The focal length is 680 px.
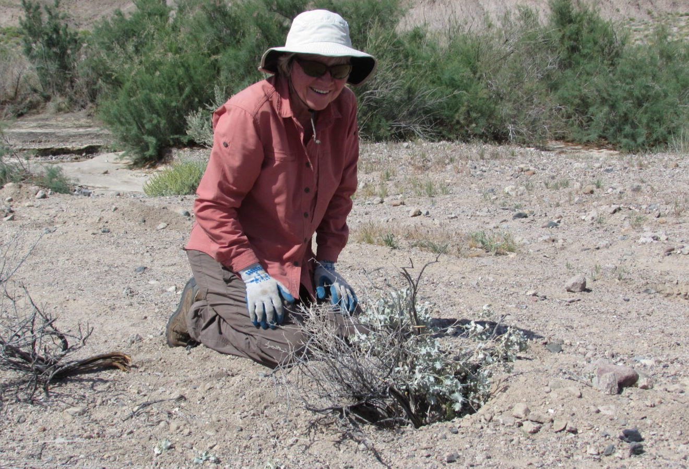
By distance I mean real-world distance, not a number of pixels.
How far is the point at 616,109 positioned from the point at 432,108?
10.3 feet

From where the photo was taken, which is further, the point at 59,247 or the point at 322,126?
the point at 59,247

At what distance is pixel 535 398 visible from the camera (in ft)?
8.13

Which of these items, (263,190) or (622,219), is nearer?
(263,190)

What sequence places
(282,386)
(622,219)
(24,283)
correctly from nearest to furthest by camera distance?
(282,386), (24,283), (622,219)

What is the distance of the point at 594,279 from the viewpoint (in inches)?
164

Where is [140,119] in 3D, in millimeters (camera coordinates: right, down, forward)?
(-3294, -1859, 11000)

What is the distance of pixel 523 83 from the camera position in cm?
1265

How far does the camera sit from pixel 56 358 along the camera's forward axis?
9.11 ft

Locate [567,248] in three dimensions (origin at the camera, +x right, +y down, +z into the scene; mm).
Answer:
(1669, 102, 5117)

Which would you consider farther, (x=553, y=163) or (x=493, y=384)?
(x=553, y=163)

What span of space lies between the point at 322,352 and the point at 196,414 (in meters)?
0.53

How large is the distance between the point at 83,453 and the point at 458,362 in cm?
136

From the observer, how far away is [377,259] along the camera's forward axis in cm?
464

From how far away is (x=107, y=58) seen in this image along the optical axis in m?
13.7

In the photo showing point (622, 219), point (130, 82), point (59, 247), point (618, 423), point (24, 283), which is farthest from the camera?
point (130, 82)

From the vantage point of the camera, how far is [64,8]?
4231 centimetres

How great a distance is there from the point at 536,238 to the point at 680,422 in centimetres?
320

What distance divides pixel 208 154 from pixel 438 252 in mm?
6539

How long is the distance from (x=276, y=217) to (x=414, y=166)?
567 centimetres

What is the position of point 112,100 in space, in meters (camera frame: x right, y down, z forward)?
(-4.03, -2.32, 11.84)

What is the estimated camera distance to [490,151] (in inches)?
371

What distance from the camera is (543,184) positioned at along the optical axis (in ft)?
23.9
